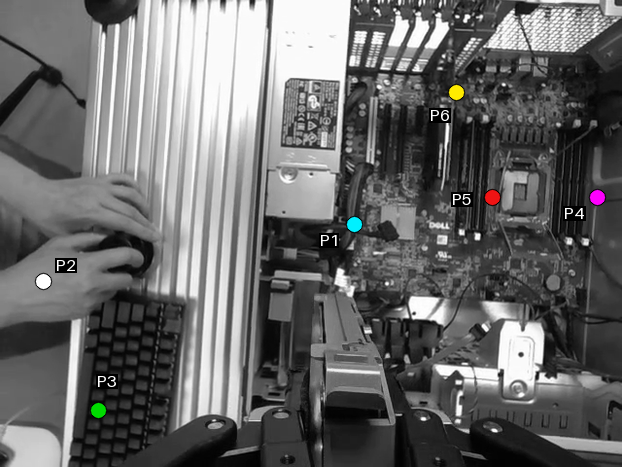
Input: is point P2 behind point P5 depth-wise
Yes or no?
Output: No.
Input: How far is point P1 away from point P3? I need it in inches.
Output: Roughly 16.2 in.
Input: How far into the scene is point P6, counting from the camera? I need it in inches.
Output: Roughly 19.5 in.
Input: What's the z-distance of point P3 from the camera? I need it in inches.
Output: Roughly 19.5 in.
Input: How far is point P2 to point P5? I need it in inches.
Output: Roughly 21.2 in.
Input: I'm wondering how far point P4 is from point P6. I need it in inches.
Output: Roughly 8.8 in.
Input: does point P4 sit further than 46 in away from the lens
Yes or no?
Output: No.
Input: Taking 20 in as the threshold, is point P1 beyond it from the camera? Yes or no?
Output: No.
